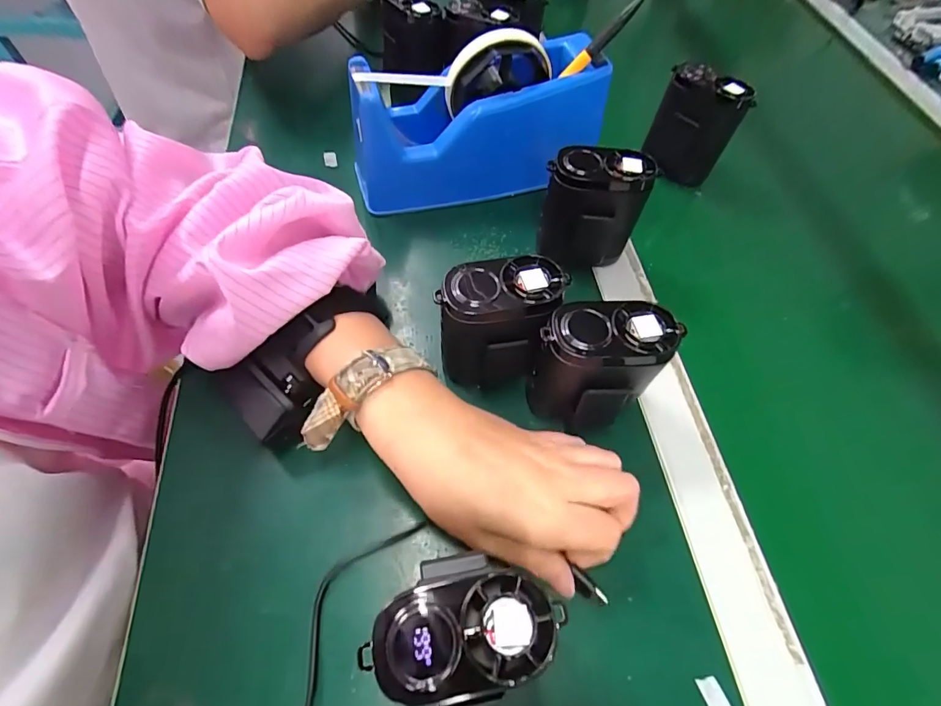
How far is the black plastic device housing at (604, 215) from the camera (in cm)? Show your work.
Edge pixels: (590, 146), (590, 269)
Actual size: about 8.9 cm
Apparent size = 269 - 146 = 123 px
Focal length: about 460 px
Depth = focal length * actual size / apparent size = 460 * 8.9 / 123 = 33.3 cm
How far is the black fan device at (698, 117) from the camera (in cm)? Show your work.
Edge pixels: (726, 76), (678, 184)
Actual size: about 10.4 cm
Apparent size = sqrt((726 - 678)^2 + (184 - 76)^2) = 118 px
Depth = focal length * actual size / apparent size = 460 * 10.4 / 118 = 40.5 cm
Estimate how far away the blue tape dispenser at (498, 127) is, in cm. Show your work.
Edge pixels: (353, 133), (605, 107)
Actual size: about 20.2 cm
Apparent size = sqrt((605 - 353)^2 + (133 - 107)^2) = 253 px
Depth = focal length * actual size / apparent size = 460 * 20.2 / 253 = 36.7 cm
